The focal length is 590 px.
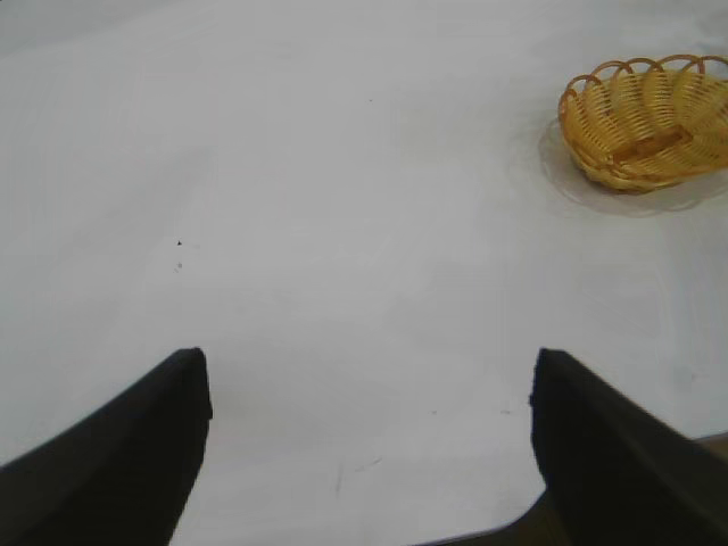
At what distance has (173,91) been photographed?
51.0 cm

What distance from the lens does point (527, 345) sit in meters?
0.377

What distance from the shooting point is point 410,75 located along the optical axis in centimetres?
52.7

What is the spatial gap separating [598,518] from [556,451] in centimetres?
1.7

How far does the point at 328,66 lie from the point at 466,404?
330mm

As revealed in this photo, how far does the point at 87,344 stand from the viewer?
1.225 feet

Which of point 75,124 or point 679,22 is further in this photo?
point 679,22

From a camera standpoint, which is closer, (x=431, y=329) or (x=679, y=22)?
(x=431, y=329)

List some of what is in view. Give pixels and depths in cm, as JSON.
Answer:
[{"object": "basket", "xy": [646, 122], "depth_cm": 46.1}]

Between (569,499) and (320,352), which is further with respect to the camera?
(320,352)

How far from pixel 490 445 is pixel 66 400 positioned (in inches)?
9.91

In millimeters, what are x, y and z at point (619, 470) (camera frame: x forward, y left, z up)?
(87, -36, -31)

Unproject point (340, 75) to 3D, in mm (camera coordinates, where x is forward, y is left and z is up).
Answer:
(525, 27, 162)

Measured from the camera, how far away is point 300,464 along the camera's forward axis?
0.333 m

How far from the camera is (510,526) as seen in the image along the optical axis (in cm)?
31.7

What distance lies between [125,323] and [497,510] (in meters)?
0.254

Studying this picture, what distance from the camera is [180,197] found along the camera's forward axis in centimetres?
44.3

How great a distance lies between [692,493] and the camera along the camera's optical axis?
0.072m
